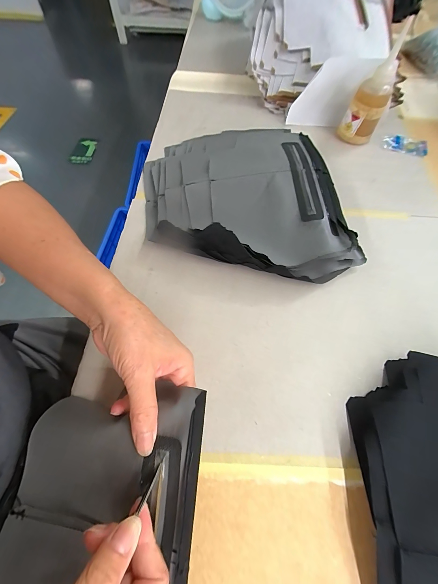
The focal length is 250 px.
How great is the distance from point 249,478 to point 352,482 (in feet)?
0.319

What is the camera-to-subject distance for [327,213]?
32.8 centimetres

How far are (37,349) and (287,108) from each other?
667 millimetres

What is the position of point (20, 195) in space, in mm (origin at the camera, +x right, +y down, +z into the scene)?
(-197, -96, 248)

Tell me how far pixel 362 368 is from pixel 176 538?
24.4 cm

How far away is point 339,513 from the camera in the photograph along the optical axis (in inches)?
8.84

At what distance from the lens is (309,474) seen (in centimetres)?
23.7

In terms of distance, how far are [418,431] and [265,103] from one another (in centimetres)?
64.5

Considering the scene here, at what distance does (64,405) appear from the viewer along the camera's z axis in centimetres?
25.0

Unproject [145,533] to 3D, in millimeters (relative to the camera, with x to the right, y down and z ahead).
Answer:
(-51, 169, 175)

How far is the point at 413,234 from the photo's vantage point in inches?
15.43

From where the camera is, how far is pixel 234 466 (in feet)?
0.778

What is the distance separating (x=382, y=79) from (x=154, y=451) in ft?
2.081

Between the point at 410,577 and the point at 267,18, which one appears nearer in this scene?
the point at 410,577

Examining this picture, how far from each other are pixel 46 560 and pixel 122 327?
0.193m

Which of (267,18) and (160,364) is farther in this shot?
(267,18)

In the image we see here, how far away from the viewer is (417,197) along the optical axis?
1.415ft

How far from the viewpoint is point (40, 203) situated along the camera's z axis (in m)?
0.258

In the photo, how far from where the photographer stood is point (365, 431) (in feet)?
0.803

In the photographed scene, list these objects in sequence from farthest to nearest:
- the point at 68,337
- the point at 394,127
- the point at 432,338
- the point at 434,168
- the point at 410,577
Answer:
the point at 394,127 > the point at 434,168 > the point at 68,337 > the point at 432,338 > the point at 410,577

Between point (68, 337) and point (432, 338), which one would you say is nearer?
point (432, 338)

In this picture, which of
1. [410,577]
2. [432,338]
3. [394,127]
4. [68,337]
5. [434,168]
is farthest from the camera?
[394,127]

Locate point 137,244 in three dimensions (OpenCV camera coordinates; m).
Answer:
(-0.116, -0.067, 0.354)
